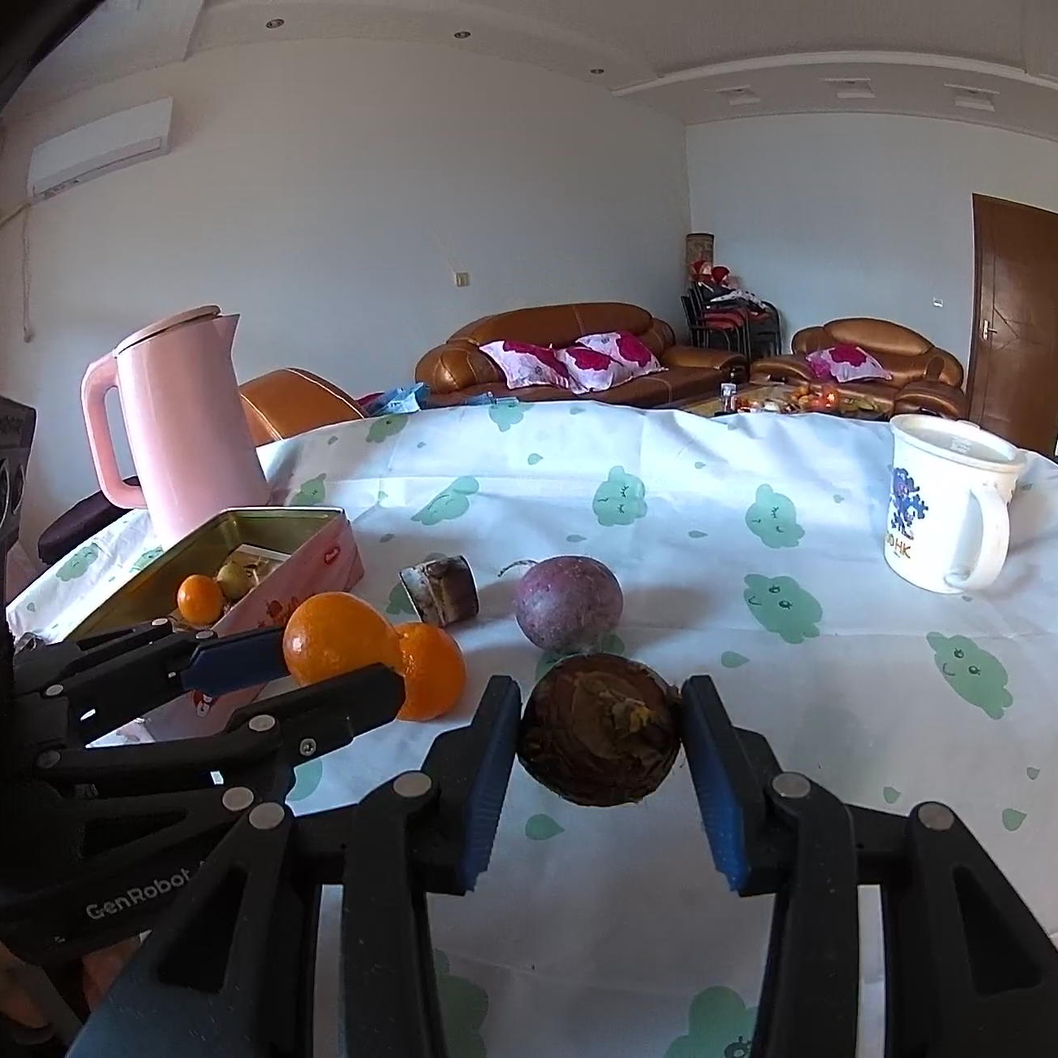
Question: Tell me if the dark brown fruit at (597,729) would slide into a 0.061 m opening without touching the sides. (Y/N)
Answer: Y

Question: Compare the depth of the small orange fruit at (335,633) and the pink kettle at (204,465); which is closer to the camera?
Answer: small orange fruit

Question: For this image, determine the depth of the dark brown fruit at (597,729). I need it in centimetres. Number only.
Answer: 10.7

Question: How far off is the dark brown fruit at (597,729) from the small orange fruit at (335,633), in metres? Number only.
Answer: 0.083

